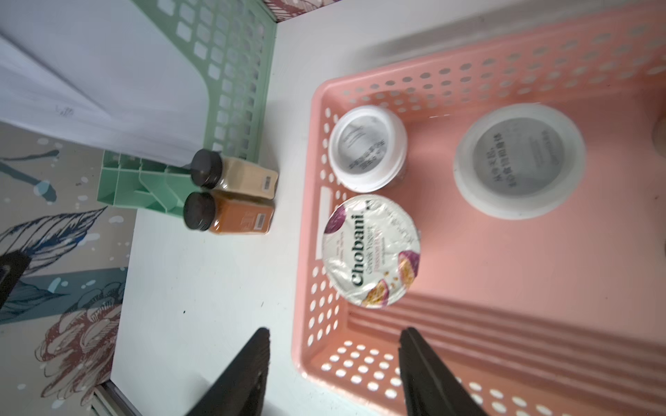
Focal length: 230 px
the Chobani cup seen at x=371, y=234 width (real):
8.9 cm
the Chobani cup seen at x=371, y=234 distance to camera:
21.3 cm
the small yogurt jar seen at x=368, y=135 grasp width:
6.7 cm
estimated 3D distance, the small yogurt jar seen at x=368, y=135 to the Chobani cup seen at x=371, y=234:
8.3 cm
